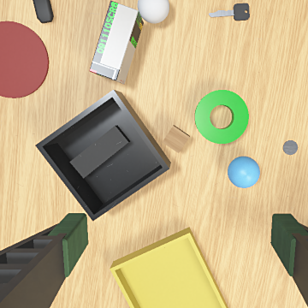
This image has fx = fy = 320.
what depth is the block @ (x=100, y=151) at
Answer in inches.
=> Depth: 16.9 inches.
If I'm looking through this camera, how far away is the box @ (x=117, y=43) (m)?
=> Its depth is about 0.377 meters.
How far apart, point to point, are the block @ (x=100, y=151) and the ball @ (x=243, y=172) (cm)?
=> Looks like 18.8 centimeters.
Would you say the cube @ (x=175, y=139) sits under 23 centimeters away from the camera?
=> no
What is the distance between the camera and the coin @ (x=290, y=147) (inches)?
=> Its depth is about 16.6 inches.
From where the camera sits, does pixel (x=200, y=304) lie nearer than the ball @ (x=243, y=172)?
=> no
